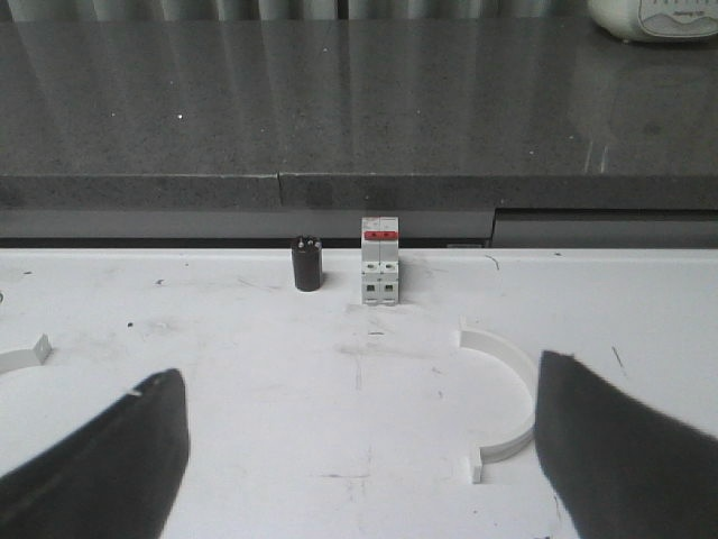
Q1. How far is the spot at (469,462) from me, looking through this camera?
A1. roughly 0.399 m

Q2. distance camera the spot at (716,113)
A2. roughly 0.647 m

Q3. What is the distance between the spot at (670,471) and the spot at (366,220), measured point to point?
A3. roughly 0.468 m

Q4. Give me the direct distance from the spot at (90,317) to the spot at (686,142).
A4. roughly 0.633 m

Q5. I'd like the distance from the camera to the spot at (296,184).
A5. roughly 0.562 m

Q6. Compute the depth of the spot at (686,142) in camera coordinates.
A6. roughly 0.589 m

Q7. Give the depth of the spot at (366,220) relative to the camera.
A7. roughly 0.536 m

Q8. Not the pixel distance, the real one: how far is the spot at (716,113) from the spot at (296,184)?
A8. roughly 0.495 m

